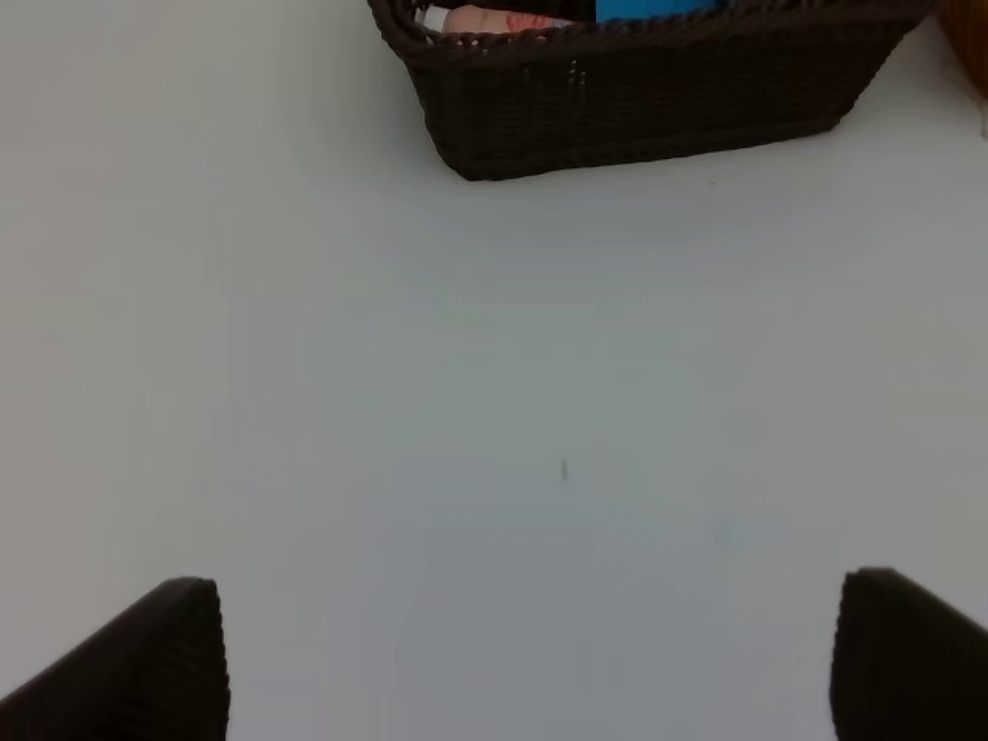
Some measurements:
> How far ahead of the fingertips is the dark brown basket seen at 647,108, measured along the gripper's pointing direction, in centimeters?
around 28.3 cm
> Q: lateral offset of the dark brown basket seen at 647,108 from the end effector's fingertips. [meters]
right 0.056 m
